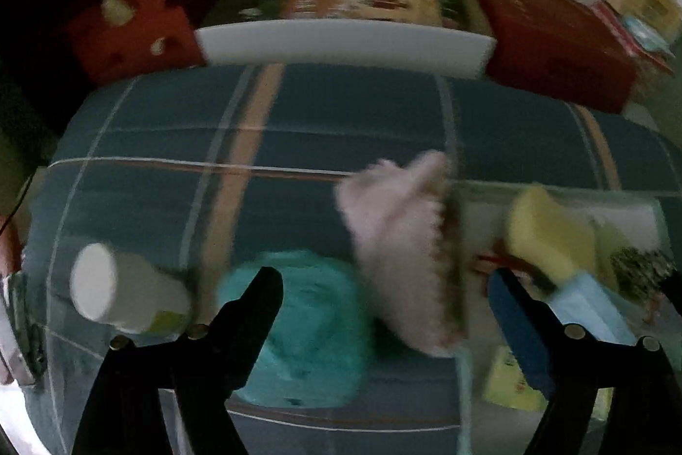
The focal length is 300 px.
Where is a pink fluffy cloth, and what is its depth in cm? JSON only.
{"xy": [391, 206], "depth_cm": 20.7}
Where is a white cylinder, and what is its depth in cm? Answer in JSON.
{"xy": [155, 299], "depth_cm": 15.1}
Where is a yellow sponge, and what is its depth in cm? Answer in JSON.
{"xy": [548, 237], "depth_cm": 19.7}
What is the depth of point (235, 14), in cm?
34.7
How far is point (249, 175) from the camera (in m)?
0.260
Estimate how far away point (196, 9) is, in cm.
30.4
